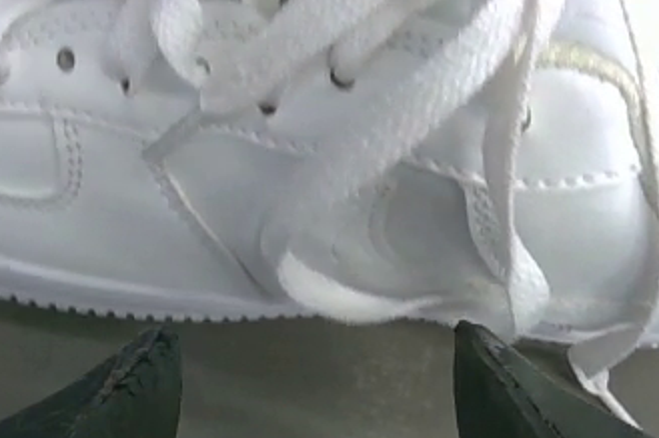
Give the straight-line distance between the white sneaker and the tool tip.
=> ~6.7 centimeters
